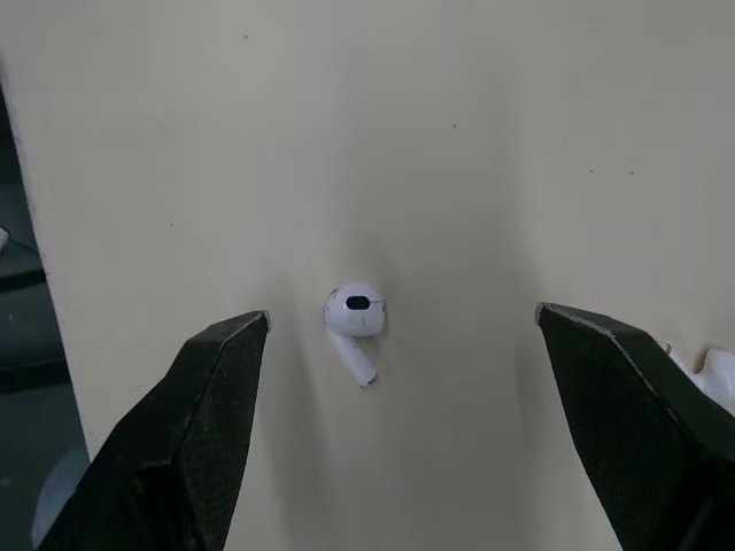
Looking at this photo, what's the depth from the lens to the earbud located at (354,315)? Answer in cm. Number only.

12.4

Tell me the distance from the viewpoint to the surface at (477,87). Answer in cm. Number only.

12.0

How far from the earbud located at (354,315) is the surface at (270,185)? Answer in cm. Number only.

4.2

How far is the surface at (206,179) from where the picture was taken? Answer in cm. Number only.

11.8

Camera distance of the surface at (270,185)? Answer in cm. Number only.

12.0

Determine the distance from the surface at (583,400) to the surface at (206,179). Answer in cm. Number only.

10.2

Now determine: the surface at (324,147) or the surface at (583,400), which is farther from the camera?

surface at (324,147)

